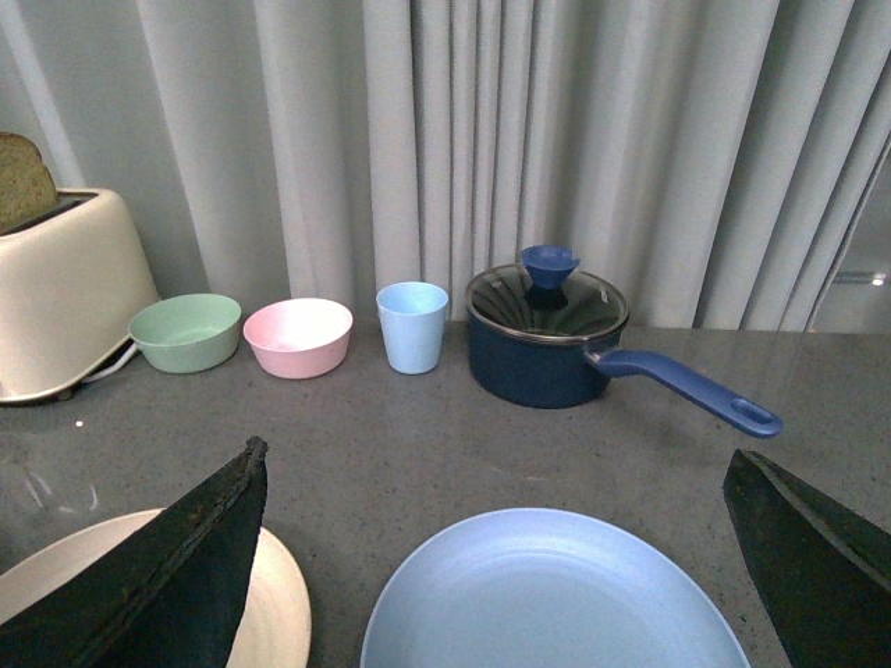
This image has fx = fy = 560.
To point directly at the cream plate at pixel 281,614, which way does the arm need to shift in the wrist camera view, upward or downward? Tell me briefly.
Camera frame says down.
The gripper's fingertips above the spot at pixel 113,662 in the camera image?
Yes.
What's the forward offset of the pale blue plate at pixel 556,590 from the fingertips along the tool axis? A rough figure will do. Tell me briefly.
16 centimeters.
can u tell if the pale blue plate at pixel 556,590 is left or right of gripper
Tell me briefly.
For the pale blue plate at pixel 556,590, it's right.
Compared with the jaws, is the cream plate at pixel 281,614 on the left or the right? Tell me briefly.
From what I can see, left.
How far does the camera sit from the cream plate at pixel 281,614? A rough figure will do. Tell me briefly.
That's 34 centimeters.
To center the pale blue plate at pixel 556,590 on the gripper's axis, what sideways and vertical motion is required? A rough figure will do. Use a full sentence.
It's 7 centimeters right and 26 centimeters down in the gripper's frame.
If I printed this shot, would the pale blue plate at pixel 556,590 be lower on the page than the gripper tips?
Yes.
